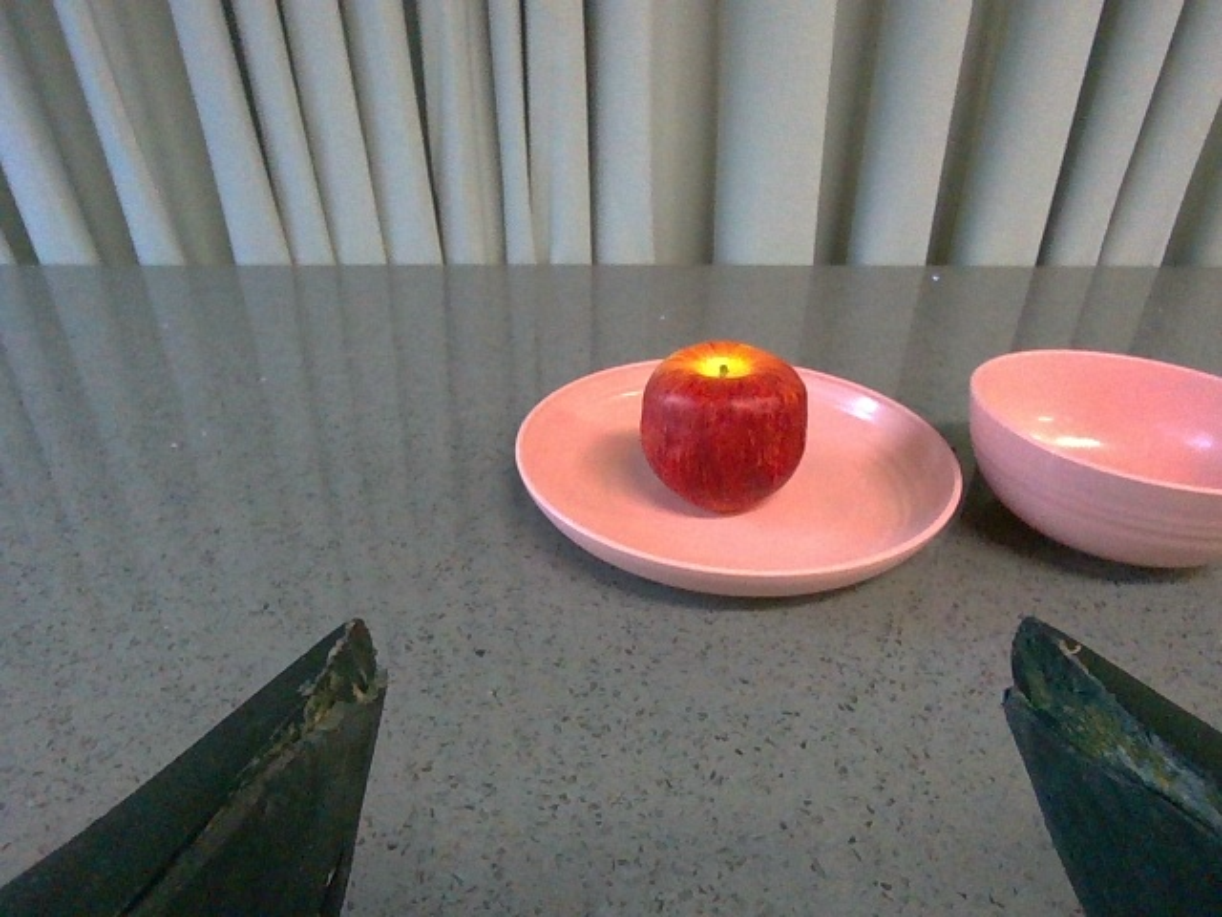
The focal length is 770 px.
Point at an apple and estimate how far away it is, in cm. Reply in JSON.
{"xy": [722, 425], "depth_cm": 29.8}
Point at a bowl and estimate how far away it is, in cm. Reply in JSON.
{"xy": [1106, 449], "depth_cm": 37.1}
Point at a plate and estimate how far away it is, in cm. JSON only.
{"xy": [841, 535], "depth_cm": 32.2}
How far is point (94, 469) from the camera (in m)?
0.38
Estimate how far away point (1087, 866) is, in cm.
8.5
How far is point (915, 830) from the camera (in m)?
0.21
